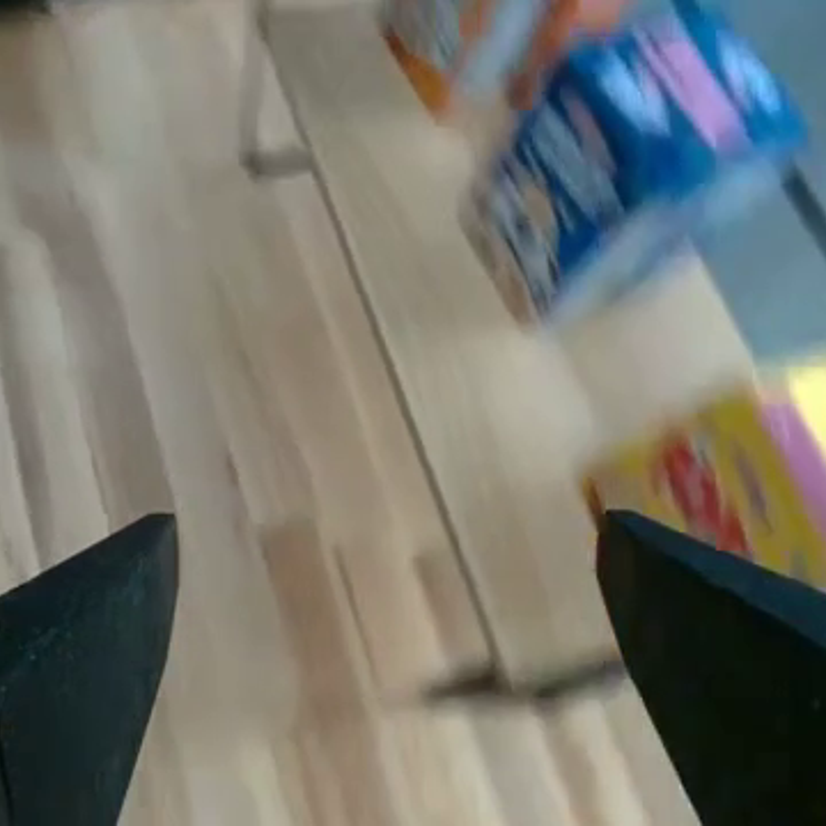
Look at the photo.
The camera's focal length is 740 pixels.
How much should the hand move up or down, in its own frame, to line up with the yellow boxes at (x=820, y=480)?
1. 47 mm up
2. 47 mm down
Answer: 2.
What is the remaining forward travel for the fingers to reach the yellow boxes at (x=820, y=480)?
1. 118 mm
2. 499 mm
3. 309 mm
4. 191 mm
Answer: 1.
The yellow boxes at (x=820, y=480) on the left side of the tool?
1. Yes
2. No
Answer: 2.
